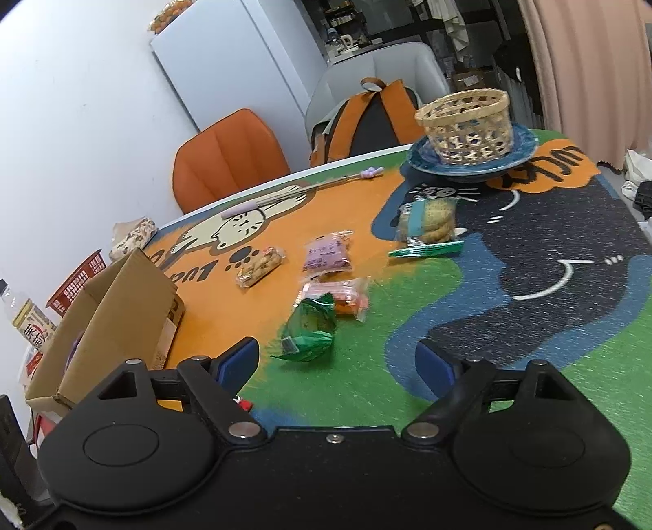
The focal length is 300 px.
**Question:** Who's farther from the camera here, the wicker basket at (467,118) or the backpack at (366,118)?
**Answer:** the backpack

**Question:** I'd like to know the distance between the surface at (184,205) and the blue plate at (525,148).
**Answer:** approx. 114.6 cm

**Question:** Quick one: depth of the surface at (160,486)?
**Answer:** approx. 3.5 cm

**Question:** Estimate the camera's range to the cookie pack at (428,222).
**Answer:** approx. 24.8 cm

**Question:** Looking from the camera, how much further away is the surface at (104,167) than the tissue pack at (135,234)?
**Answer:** approx. 12.7 cm

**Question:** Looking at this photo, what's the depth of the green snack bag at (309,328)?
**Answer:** approx. 20.0 cm

